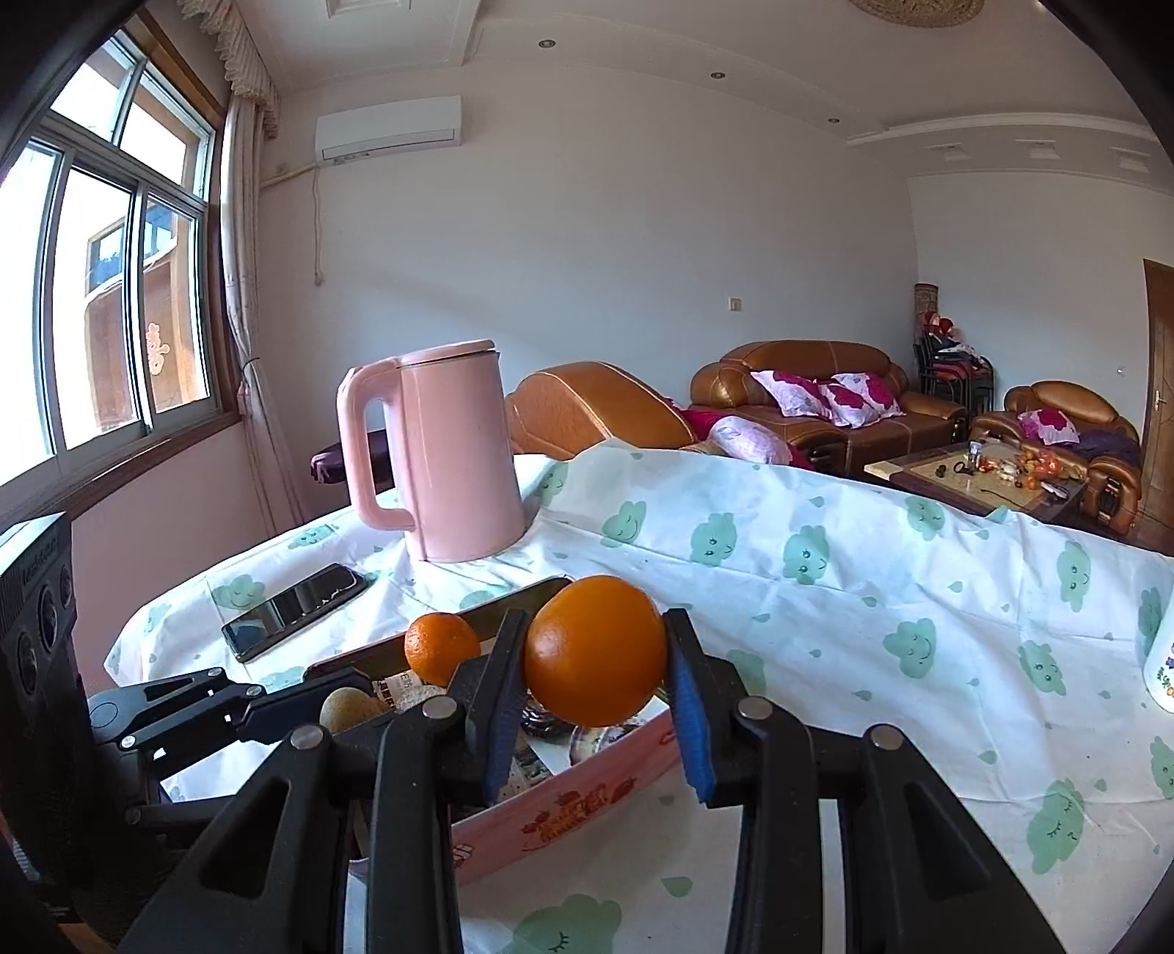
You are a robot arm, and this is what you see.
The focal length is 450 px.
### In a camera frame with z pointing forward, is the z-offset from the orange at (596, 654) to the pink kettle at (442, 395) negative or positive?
Positive

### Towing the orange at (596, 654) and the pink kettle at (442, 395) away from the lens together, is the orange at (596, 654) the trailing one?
Yes

